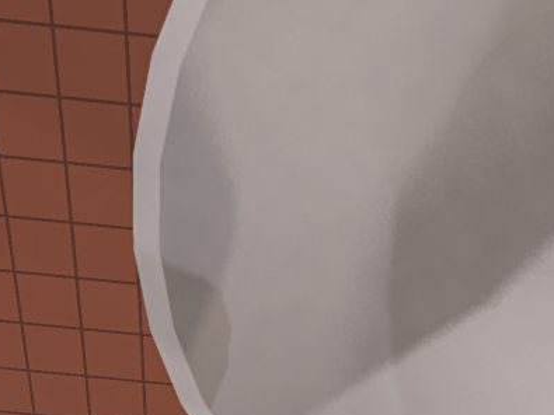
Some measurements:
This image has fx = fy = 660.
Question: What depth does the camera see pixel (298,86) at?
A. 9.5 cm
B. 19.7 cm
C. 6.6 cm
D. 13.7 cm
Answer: A

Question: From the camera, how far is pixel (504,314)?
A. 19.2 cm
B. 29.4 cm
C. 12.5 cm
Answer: C

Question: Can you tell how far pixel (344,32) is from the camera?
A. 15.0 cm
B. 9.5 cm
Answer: B

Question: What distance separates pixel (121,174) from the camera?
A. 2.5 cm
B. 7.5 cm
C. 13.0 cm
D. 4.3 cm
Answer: C

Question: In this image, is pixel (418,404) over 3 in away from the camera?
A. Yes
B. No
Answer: A

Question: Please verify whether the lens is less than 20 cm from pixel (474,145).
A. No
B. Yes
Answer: B

